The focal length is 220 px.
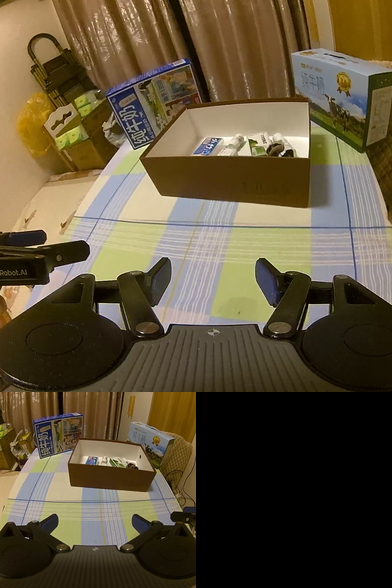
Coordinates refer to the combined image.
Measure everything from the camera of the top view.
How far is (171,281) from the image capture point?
379mm

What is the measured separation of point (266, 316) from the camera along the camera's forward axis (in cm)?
28.2

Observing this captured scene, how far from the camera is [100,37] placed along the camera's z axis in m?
1.41

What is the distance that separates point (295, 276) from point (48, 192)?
73.02 inches

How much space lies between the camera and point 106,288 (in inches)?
3.29

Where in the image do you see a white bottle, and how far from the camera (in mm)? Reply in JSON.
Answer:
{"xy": [234, 142], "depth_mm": 572}

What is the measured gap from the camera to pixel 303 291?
7.3 cm

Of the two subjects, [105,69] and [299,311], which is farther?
[105,69]

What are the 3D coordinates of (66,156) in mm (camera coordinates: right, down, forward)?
(-952, -295, 1440)

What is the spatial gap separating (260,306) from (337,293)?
0.27 metres

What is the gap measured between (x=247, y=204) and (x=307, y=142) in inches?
9.85

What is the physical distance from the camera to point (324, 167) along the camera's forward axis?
0.45 m

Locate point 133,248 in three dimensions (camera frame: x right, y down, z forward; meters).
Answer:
(-0.137, 0.111, 0.464)

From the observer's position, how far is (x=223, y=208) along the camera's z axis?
0.46m

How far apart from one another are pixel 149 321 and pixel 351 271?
347 millimetres

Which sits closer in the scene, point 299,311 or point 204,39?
point 299,311

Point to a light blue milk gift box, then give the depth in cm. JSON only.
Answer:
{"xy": [343, 96], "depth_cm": 40.7}

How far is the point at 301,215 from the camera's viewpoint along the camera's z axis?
38.8cm

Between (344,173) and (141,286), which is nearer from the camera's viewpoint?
(141,286)
